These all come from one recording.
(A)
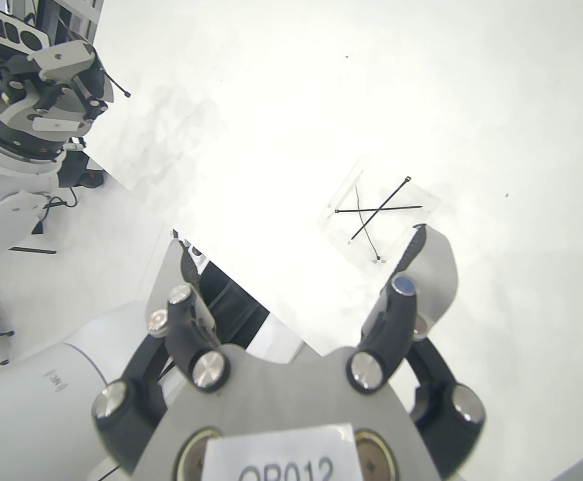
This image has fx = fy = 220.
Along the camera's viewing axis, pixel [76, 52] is 196 mm out.
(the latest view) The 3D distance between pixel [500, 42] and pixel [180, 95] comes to 445 mm.
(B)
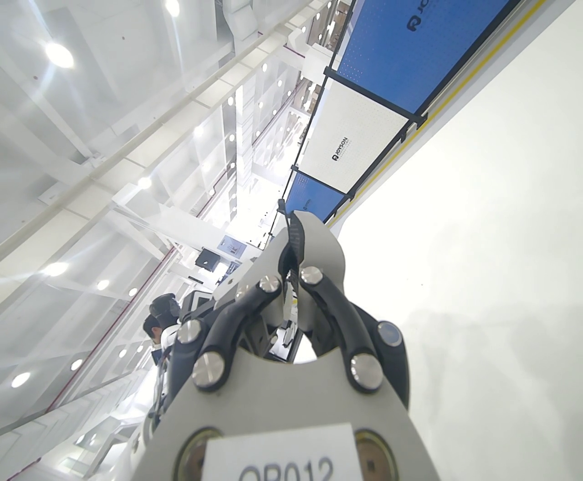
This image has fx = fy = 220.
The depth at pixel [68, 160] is 5000 mm.
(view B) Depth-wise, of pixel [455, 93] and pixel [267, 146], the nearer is pixel [455, 93].
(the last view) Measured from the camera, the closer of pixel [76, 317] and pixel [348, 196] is pixel [348, 196].
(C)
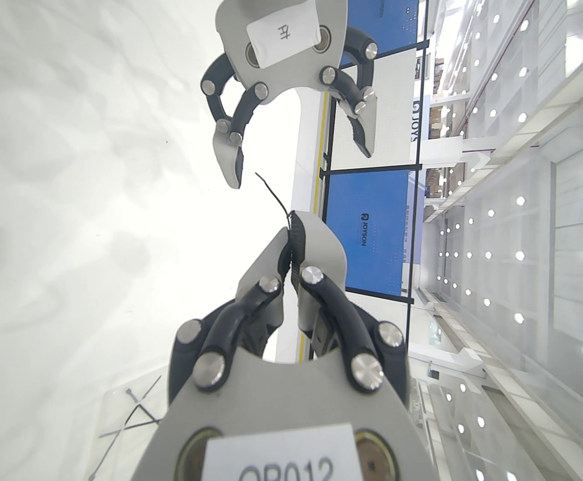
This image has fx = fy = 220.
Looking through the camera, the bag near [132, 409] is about 259 mm away.
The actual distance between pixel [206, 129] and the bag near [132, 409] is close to 407 mm.
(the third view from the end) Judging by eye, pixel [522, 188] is 208 mm from the camera.
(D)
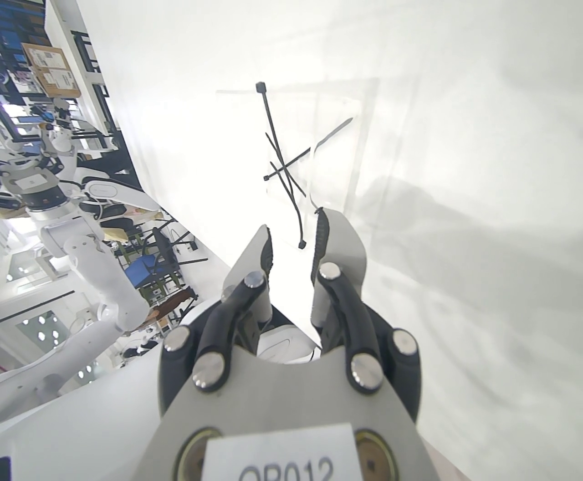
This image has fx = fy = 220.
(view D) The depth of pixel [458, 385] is 138 mm.
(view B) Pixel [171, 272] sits 7742 mm from the camera.
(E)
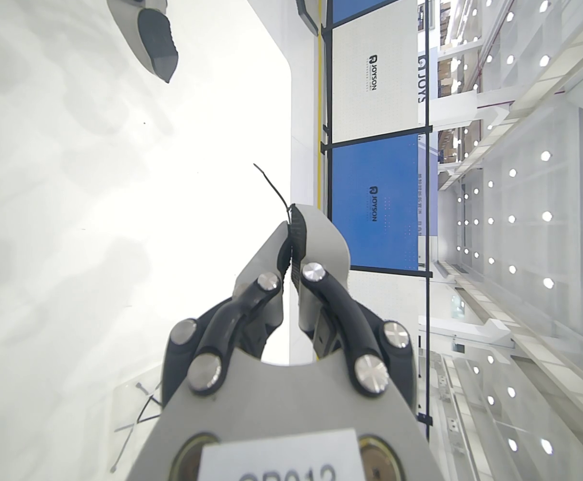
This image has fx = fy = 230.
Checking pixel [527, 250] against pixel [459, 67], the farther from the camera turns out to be pixel [459, 67].
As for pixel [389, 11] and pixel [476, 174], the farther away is pixel [476, 174].
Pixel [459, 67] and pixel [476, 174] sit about 3025 mm from each other.
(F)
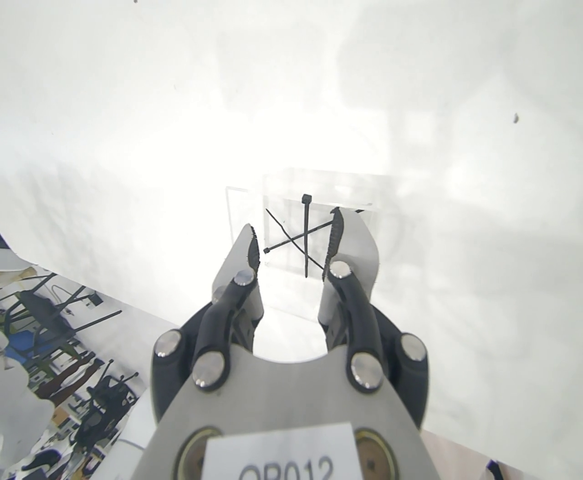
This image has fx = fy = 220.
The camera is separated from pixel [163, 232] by 237 mm.
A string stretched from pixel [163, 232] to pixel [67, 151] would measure 149 mm.
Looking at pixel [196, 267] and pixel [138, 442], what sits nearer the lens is pixel [196, 267].
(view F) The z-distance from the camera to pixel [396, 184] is 131 mm.
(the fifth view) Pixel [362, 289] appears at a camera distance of 2336 mm.
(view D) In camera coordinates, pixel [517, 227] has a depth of 93 mm.
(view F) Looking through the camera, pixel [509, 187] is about 112 mm away.
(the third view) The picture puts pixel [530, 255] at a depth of 4262 mm.
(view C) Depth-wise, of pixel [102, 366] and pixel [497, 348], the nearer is pixel [102, 366].
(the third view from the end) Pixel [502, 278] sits 103 mm from the camera.
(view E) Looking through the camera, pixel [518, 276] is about 5013 mm away.
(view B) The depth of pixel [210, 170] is 7894 mm.
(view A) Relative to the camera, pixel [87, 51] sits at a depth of 199 mm.
